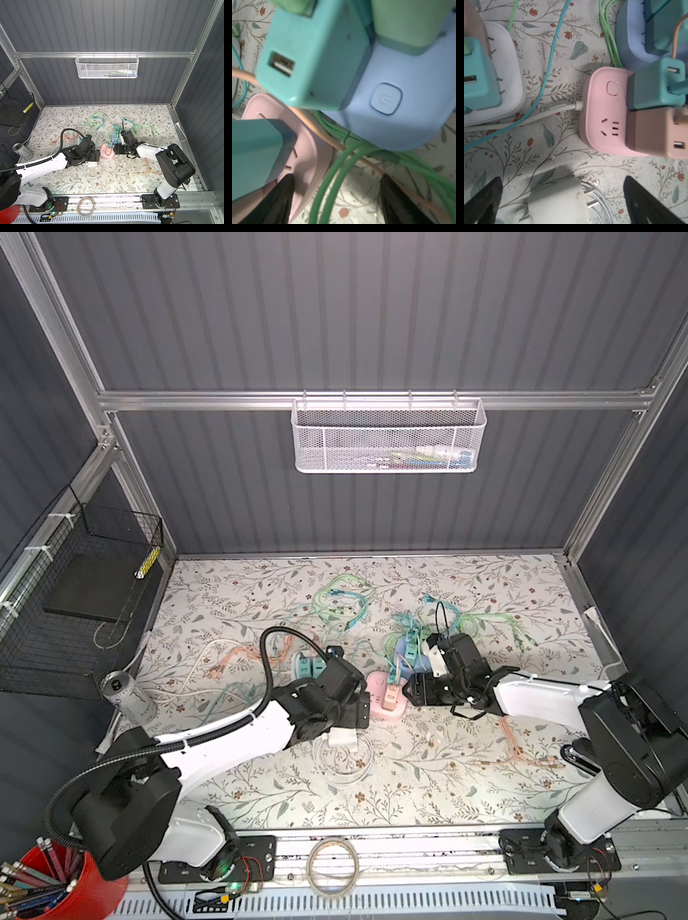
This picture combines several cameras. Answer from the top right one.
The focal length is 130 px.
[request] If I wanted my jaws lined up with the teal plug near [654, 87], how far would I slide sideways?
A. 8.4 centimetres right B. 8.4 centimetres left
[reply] A
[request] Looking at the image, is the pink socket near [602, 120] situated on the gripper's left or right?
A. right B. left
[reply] A
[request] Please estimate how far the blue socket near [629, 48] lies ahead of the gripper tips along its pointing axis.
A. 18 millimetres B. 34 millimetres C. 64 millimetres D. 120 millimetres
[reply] D
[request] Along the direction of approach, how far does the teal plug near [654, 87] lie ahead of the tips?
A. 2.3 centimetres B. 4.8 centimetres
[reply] B
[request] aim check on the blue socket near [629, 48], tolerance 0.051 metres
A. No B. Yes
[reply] A
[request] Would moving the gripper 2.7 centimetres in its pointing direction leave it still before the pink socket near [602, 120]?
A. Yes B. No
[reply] A
